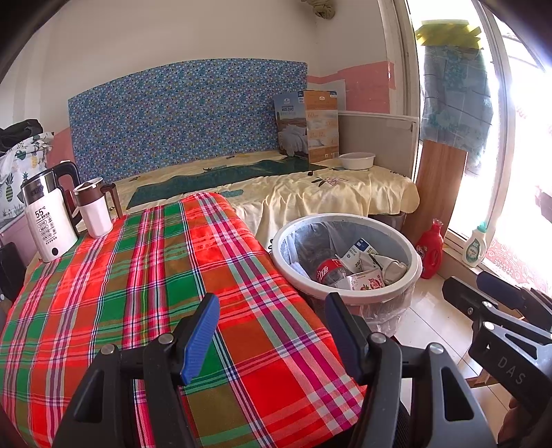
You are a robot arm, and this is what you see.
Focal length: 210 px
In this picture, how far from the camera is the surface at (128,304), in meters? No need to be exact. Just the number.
0.23
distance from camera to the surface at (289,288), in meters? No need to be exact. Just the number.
0.26
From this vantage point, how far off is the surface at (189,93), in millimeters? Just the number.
1171
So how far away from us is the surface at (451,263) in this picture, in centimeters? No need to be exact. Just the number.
84
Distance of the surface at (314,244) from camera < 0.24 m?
no
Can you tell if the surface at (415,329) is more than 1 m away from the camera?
no
